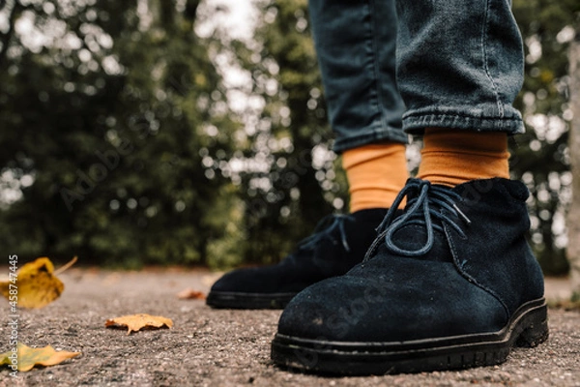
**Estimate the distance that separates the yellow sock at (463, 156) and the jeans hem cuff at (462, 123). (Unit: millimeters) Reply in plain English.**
Straight-line distance, the yellow sock at (463, 156) to the jeans hem cuff at (462, 123): 54 mm.

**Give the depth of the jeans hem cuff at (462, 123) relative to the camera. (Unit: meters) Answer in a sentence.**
In this image, the depth of the jeans hem cuff at (462, 123) is roughly 0.874 m.

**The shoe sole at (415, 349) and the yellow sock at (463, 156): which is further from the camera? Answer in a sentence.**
Of the pair the shoe sole at (415, 349) and the yellow sock at (463, 156), the one farther out is the yellow sock.

